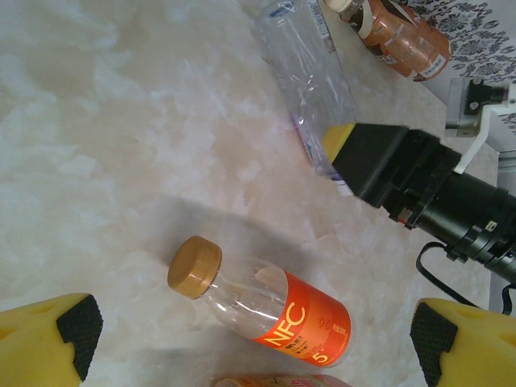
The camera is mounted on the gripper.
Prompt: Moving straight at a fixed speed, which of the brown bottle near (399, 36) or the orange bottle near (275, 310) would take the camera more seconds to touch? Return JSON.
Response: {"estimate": "the brown bottle"}

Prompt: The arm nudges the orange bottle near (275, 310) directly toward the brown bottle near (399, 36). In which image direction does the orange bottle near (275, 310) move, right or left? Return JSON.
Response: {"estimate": "right"}

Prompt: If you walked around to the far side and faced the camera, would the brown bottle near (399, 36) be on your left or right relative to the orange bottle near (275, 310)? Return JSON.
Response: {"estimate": "left"}

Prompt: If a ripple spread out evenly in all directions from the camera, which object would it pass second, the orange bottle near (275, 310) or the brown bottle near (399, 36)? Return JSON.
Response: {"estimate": "the brown bottle"}

